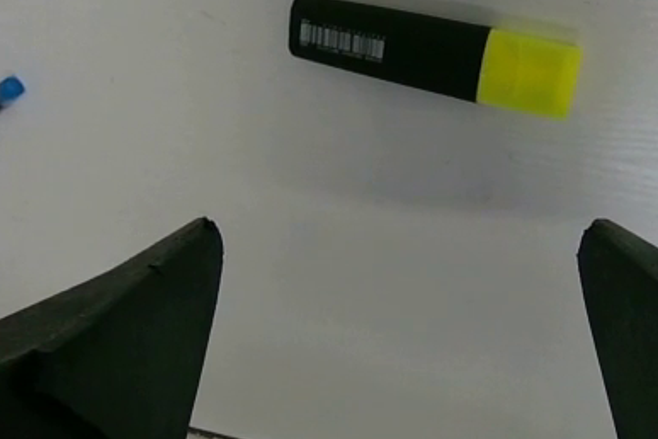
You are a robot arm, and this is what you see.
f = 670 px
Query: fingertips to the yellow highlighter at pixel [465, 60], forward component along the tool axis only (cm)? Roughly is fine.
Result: In the pointing direction, the distance still to close between the jaws and the yellow highlighter at pixel [465, 60] is 9cm.
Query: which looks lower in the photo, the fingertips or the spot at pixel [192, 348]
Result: The spot at pixel [192, 348] is lower in the photo.
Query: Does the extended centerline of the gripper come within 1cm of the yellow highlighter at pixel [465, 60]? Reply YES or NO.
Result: NO
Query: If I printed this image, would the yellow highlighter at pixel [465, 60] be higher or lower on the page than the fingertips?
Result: The yellow highlighter at pixel [465, 60] is higher in the image.
